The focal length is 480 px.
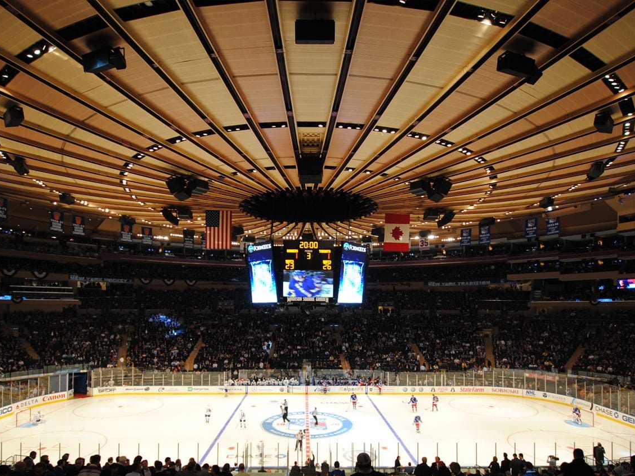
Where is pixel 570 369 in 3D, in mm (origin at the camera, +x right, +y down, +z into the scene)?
(18961, 9914, 36725)

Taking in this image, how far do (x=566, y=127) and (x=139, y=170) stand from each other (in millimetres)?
13103

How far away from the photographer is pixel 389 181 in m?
17.5

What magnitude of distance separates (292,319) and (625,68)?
41.2m

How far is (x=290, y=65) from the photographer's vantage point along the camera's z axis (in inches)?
361

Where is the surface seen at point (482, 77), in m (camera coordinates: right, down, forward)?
(3.22, -3.15, 9.51)

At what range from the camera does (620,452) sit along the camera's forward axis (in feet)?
68.7

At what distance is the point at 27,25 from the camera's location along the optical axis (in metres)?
7.65

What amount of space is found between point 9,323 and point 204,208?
2475 cm

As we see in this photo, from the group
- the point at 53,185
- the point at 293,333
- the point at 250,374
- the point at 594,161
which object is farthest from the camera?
the point at 293,333

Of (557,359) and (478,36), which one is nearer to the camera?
(478,36)

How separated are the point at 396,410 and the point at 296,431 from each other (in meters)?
7.85

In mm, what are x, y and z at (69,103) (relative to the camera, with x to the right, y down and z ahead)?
(-5698, -3088, 10734)

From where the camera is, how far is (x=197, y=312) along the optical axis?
160 ft

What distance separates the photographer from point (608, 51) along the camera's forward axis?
28.3ft

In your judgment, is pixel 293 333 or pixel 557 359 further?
pixel 293 333

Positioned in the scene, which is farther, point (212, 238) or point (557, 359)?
point (557, 359)

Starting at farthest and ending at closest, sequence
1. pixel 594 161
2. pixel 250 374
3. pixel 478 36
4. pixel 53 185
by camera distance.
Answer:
pixel 250 374 → pixel 53 185 → pixel 594 161 → pixel 478 36

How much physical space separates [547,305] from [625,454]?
25782 millimetres

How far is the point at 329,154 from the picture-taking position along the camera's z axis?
1525 centimetres

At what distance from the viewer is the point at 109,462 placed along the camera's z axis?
11.1m

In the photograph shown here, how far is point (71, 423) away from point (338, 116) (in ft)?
73.3

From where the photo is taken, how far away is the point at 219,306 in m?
50.9
